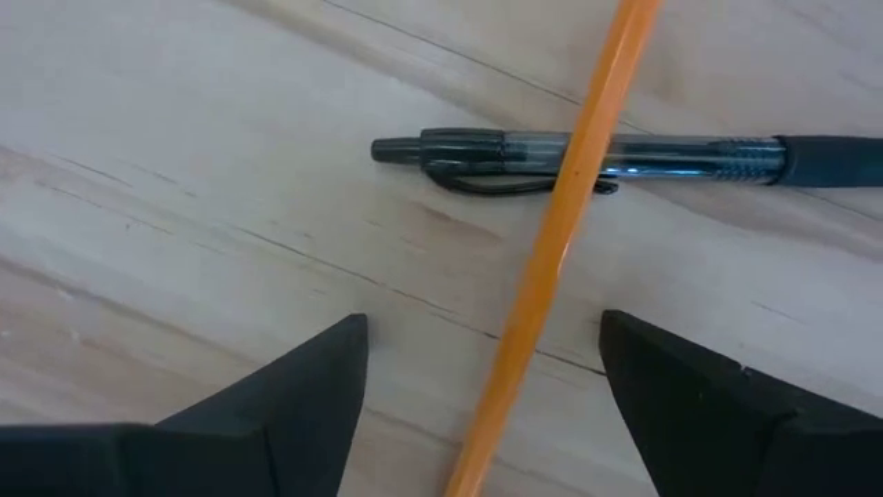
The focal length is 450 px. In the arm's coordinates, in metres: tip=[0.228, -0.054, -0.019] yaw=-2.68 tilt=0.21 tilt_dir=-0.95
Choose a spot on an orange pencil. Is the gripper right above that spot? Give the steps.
Orange pencil: at (553, 262)
Where the gripper would land: (486, 327)
Offset right in the image ≈ 0.013 m
Offset up in the image ≈ 0.018 m
Image right, in the arm's axes = (cos(yaw), sin(yaw)) = (cos(-2.68), sin(-2.68)) = (-0.895, -0.445)
Image up, in the arm's axes = (-sin(yaw), cos(yaw)) = (0.445, -0.895)
Move = offset right * image right + offset up * image up = 0.013 * (-0.895, -0.445) + 0.018 * (0.445, -0.895) = (-0.004, -0.022) m
Target = tip + move = (0.228, -0.054) + (-0.004, -0.022) = (0.224, -0.076) m
Distance to move = sqrt((-0.004)^2 + (-0.022)^2) = 0.022 m
Lined up (within 0.02 m)? 0.022 >= 0.02, so no
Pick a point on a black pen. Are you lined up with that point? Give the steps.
Black pen: at (606, 156)
Where the gripper would land: (486, 327)
Offset right in the image ≈ 0.025 m
Offset up in the image ≈ 0.040 m
Image right, in the arm's axes = (cos(yaw), sin(yaw)) = (cos(-2.68), sin(-2.68)) = (-0.895, -0.445)
Image up, in the arm's axes = (-sin(yaw), cos(yaw)) = (0.445, -0.895)
Move = offset right * image right + offset up * image up = 0.025 * (-0.895, -0.445) + 0.040 * (0.445, -0.895) = (-0.005, -0.047) m
Target = tip + move = (0.228, -0.054) + (-0.005, -0.047) = (0.223, -0.101) m
Distance to move = sqrt((-0.005)^2 + (-0.047)^2) = 0.047 m
Lined up (within 0.02 m)? 0.047 >= 0.02, so no
